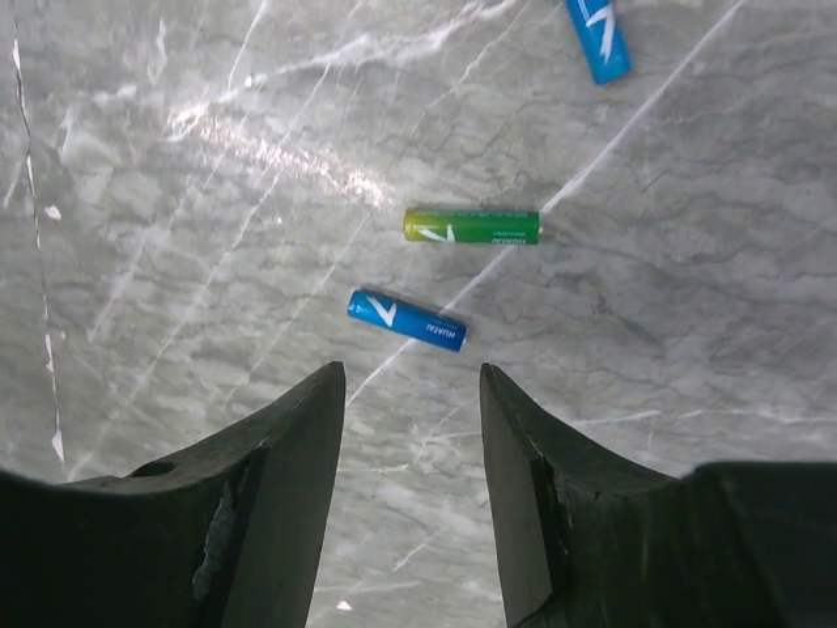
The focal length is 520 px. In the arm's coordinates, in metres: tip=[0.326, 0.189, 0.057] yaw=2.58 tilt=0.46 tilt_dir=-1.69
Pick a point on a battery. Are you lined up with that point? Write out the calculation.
Battery: at (375, 308)
Where the gripper would land: (435, 317)
Gap right in the picture ≈ -0.021 m
Gap up in the picture ≈ 0.002 m
Picture right, in the arm's axes = (cos(yaw), sin(yaw)) = (cos(2.58), sin(2.58)) = (-0.846, 0.533)
Picture up, in the arm's axes = (-sin(yaw), cos(yaw)) = (-0.533, -0.846)
Move = gap right × picture right + gap up × picture up = -0.021 × (-0.846, 0.533) + 0.002 × (-0.533, -0.846) = (0.017, -0.013) m
Goal = tip + move = (0.326, 0.189) + (0.017, -0.013) = (0.343, 0.176) m
Length of the move = √(0.017² + (-0.013)²) = 0.021 m
Lined up (within 0.02 m)? 0.021 ≥ 0.02, so no
